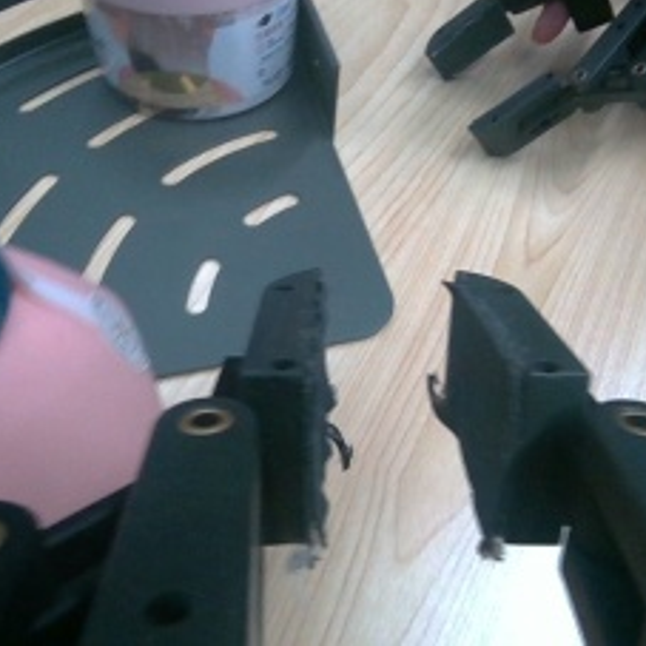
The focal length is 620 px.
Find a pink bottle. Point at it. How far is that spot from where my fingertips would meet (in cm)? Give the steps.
Where the fingertips would meet: at (383, 346), depth ~ 11.4 cm
Pink bottle: at (189, 21), depth ~ 23.7 cm
Ahead = object depth - fingertip depth = 23.7 - 11.4 = 12.3 cm
Right of the fingertips ~ -6.4 cm
Down from the fingertips ~ -11.7 cm
Total distance = sqrt(ahead**2 + right**2 + down**2) = sqrt(12.3**2 + (-6.4)**2 + (-11.7)**2) = 18.1 cm
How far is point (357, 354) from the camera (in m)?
0.217
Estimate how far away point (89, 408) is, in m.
0.089
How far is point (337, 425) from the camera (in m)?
0.201
